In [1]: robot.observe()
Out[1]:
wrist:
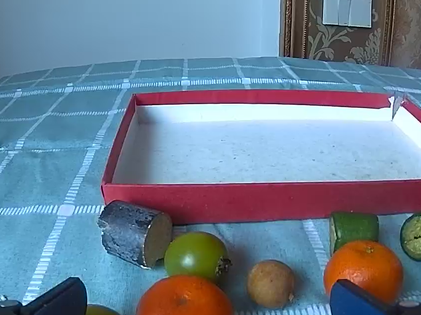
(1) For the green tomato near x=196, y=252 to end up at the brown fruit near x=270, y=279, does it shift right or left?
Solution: right
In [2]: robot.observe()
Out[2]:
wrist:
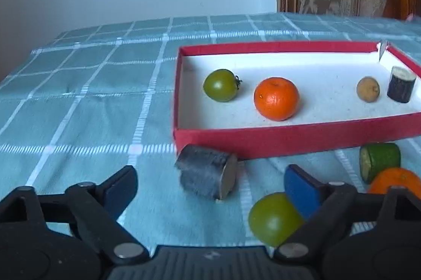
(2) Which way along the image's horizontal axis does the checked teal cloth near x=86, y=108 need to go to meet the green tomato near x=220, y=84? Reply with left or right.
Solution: right
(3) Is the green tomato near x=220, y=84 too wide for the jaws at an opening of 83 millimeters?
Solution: nope
